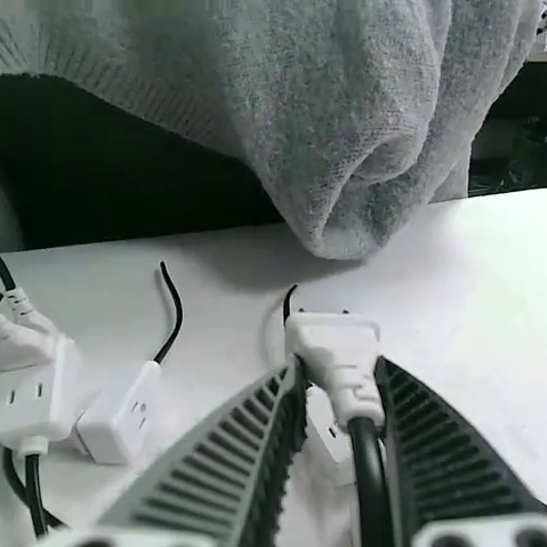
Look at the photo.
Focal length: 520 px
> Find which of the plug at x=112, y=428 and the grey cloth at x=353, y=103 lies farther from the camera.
grey cloth
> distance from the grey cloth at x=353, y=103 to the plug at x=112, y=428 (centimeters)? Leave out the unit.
23.1
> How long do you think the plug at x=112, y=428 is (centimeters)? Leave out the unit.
5.1
